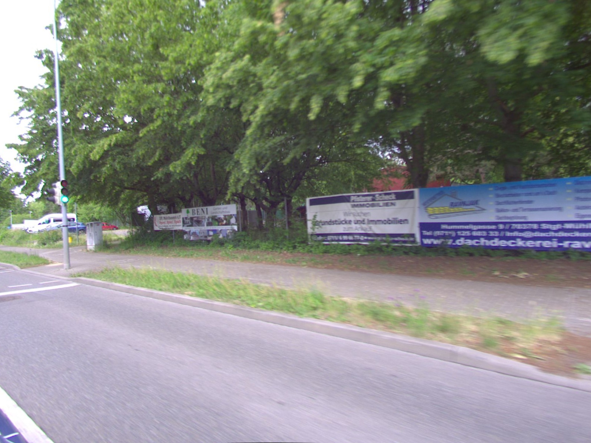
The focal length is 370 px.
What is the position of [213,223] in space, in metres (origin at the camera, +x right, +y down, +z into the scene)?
(-3.67, 0.09, 16.28)

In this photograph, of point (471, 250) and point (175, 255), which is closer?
point (471, 250)

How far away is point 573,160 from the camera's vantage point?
46.5ft

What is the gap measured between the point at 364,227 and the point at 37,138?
1364cm

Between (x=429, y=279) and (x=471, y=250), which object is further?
(x=471, y=250)

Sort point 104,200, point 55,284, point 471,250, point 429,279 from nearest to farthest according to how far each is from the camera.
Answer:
point 429,279 < point 471,250 < point 55,284 < point 104,200

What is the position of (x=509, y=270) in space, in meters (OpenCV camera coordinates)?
(4.50, 1.00, 8.07)

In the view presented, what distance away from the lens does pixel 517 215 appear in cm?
911

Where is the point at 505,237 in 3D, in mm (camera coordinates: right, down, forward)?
(5085, 372, 9306)

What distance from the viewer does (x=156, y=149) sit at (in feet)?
45.4

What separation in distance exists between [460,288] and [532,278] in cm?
167

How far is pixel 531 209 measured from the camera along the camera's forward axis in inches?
352

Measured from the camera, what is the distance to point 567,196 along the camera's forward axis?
28.0ft

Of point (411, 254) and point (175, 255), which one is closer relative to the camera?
point (411, 254)

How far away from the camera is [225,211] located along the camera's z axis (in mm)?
15754

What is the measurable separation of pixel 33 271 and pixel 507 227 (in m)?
16.0

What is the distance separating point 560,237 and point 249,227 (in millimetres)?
10112

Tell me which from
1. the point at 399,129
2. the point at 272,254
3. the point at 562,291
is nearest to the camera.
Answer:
the point at 399,129

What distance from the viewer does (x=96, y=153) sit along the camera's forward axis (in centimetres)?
1383

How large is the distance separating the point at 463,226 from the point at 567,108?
4.28 meters

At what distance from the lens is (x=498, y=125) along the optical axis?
32.6ft

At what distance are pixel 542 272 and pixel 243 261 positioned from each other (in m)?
8.07

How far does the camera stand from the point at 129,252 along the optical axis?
703 inches
